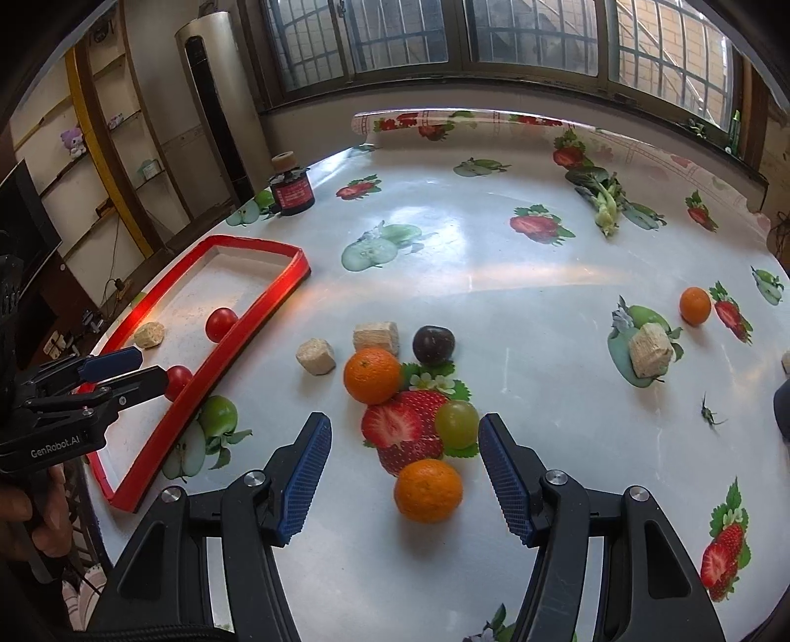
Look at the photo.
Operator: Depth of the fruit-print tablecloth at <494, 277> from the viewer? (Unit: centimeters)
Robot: 25.4
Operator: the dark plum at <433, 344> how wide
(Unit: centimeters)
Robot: 2.8
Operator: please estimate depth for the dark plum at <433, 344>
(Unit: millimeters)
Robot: 194
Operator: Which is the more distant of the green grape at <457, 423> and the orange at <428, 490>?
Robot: green grape
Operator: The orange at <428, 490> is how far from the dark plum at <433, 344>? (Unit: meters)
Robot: 0.093
